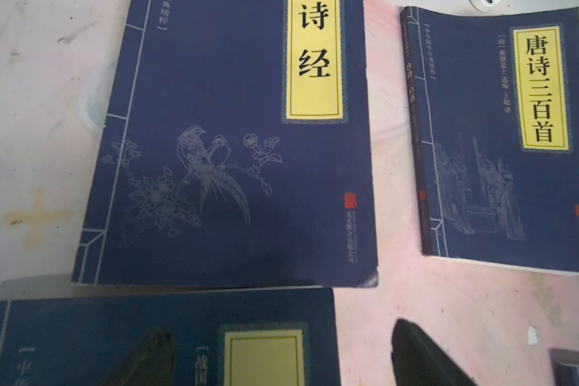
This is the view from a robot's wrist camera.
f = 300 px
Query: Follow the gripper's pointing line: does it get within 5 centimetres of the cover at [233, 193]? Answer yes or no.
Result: Yes.
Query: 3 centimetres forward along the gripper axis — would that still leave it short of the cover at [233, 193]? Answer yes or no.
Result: Yes.
